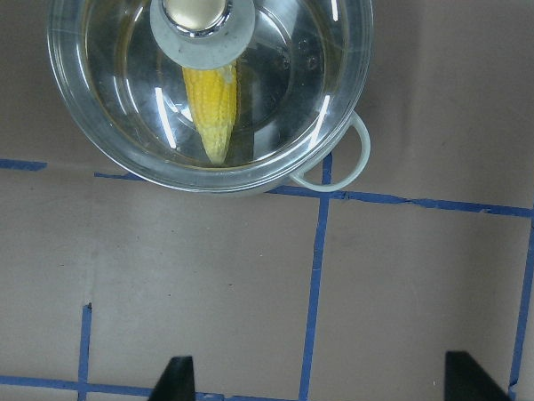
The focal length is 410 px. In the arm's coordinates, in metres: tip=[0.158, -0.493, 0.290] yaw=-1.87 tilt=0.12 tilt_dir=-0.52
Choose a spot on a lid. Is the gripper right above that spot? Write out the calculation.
Lid: pixel (161, 116)
Where the gripper would land: (291, 267)
Offset right in the picture ≈ -0.123 m
Offset up in the picture ≈ 0.155 m
Picture right, in the arm's axes = (cos(yaw), sin(yaw)) = (cos(-1.87), sin(-1.87)) = (-0.295, -0.956)
Picture up, in the arm's axes = (-sin(yaw), cos(yaw)) = (0.956, -0.295)
Move = offset right × picture right + offset up × picture up = -0.123 × (-0.295, -0.956) + 0.155 × (0.956, -0.295) = (0.184, 0.072) m
Goal = tip + move = (0.158, -0.493) + (0.184, 0.072) = (0.342, -0.421) m
Distance to move = √(0.184² + 0.072²) = 0.198 m
Lined up (within 0.02 m)? 0.198 ≥ 0.02, so no
